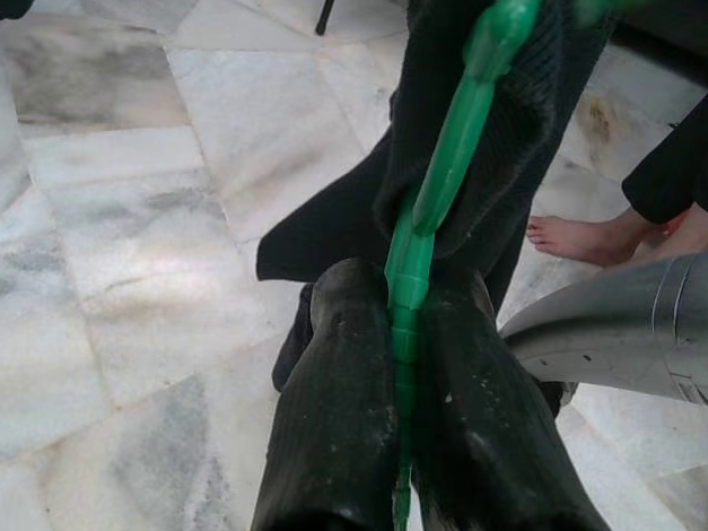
Prompt: I need to know which is nearer the camera, the point at (273, 120) or the point at (356, 348).
Response: It's the point at (356, 348).

Prompt: The point at (564, 271) is how far from the camera?
Response: 962 mm, roughly.

Prompt: What's the range from the camera to the point at (358, 43)?
Response: 1099 mm, roughly.

